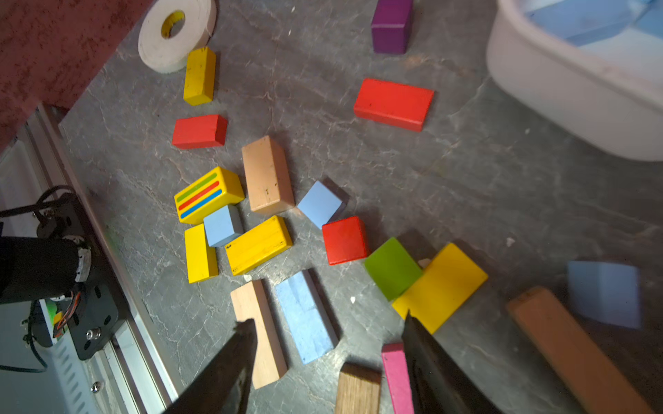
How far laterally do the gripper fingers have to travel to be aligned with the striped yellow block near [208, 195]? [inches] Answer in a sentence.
Seen from the wrist camera, the striped yellow block near [208, 195] is offset from the fingertips by 4.4 inches to the left.
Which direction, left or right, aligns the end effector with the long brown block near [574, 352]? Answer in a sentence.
To reach the long brown block near [574, 352], the hand has to go right.
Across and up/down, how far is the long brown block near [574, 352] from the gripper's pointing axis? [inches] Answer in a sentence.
To center the long brown block near [574, 352] on the tool axis, the gripper moves 5.6 inches to the right and 1.8 inches down.
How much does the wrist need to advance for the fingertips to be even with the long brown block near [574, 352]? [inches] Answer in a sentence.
The forward offset of the long brown block near [574, 352] from the gripper's fingertips along the approach axis is 0.9 inches.
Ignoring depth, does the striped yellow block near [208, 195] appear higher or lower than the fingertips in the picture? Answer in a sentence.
In the picture, the striped yellow block near [208, 195] appears higher than the fingertips.
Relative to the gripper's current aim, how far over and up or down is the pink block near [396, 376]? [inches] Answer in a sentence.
To face the pink block near [396, 376] head-on, the hand should translate 1.8 inches to the right and 3.3 inches down.
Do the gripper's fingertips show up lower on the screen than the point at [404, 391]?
No.
